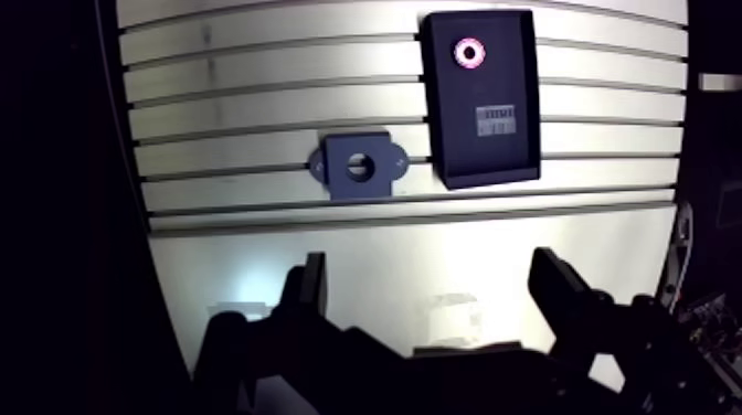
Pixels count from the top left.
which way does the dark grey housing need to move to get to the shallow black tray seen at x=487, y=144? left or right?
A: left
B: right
B

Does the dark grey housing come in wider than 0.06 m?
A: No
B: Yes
B

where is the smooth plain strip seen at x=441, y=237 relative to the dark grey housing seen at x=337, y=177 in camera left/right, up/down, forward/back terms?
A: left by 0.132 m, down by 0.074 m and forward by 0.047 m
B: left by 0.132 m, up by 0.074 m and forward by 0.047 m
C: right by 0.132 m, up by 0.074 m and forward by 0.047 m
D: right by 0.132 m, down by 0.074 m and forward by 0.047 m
D

